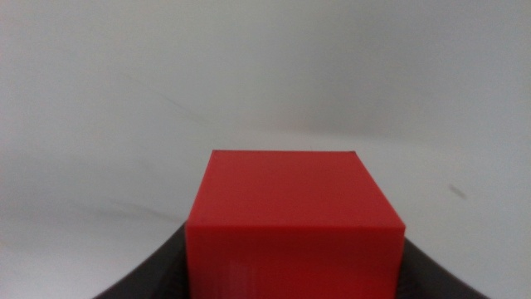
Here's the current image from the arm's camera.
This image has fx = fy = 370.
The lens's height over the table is 17.9 cm.
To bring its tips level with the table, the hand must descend 6.9 cm.
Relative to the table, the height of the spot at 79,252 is 0.0 cm.
